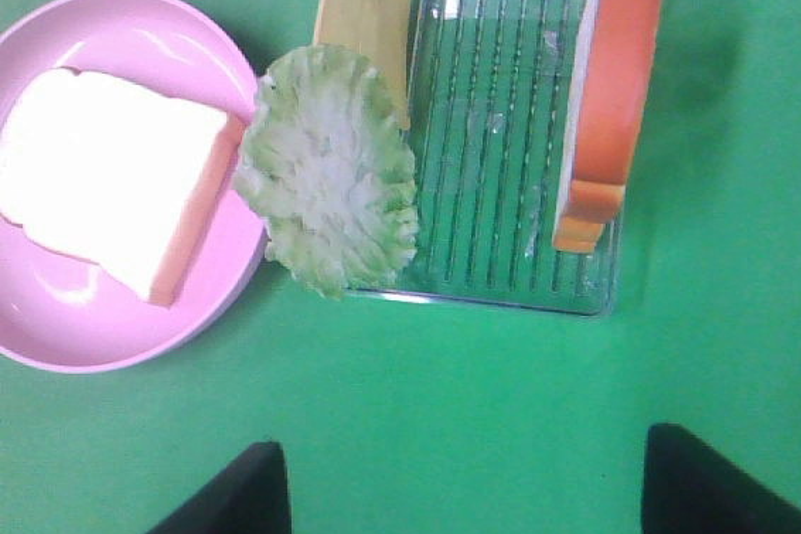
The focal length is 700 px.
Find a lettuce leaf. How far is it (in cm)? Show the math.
Location: (329, 169)
Edge pixels: (293, 50), (354, 288)
Size in the image = √((354 - 293)² + (288 - 50)²) = 246 px
Actual size ≈ 10.2 cm
Depth = focal length · actual size / size in the image = 700 · 10.2 / 246 = 29.0 cm
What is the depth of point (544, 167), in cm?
35.9
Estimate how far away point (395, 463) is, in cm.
35.3
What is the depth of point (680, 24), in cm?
35.8
